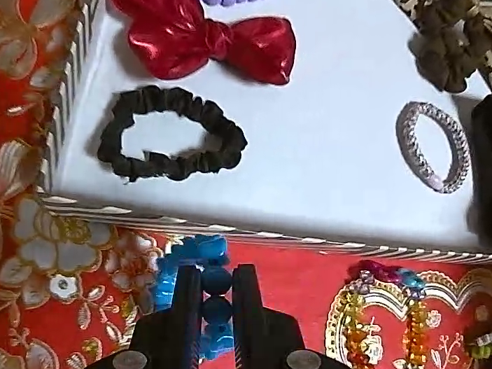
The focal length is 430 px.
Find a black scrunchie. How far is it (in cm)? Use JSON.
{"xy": [146, 99], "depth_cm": 21.7}
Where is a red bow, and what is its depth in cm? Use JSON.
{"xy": [173, 36], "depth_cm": 21.9}
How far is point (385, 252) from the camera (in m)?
0.20
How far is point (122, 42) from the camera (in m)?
0.23
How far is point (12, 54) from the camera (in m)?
0.22
